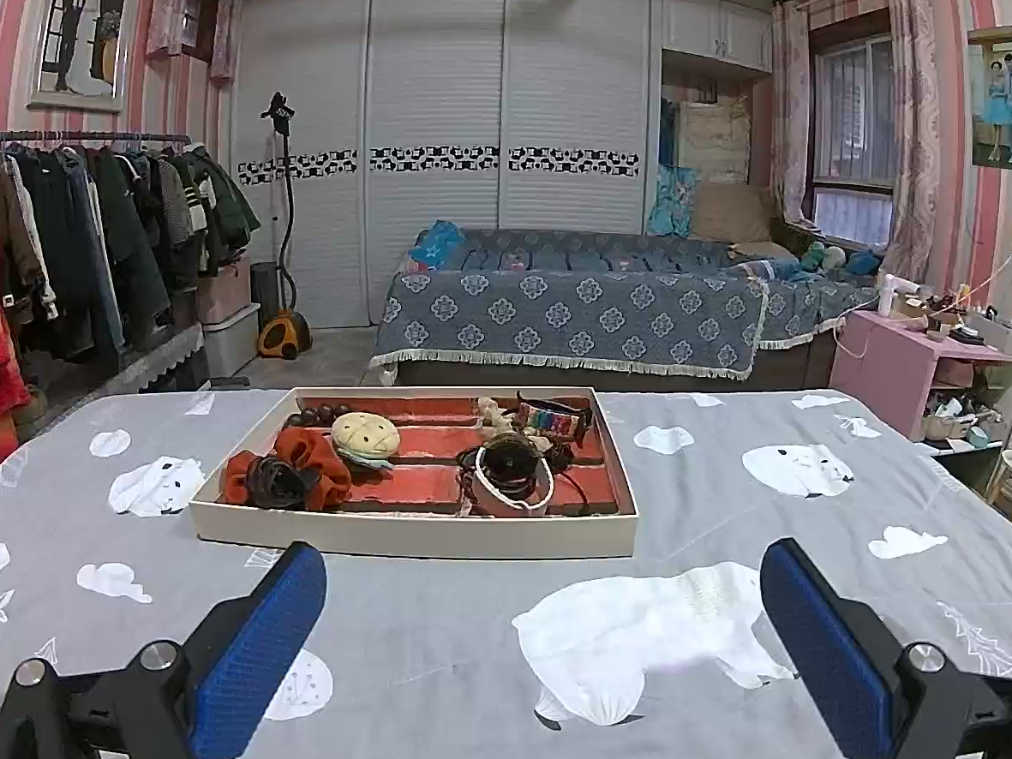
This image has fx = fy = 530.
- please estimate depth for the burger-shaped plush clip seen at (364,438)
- 17.6in.
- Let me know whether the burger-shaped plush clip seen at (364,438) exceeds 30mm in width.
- Yes.
